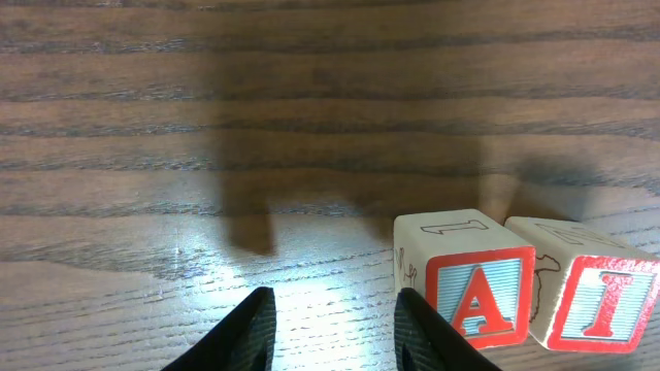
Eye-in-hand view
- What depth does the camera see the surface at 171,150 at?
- 98 mm
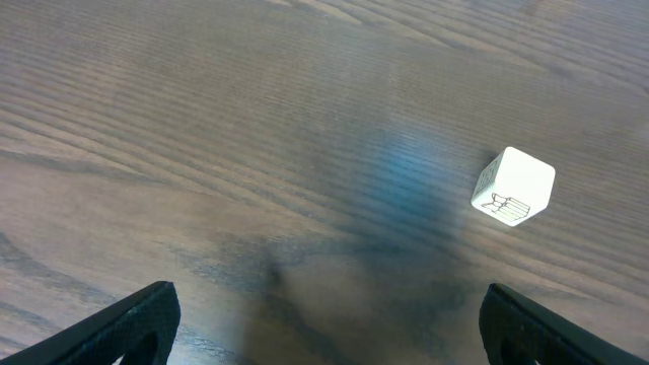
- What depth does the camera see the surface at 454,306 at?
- 177 mm
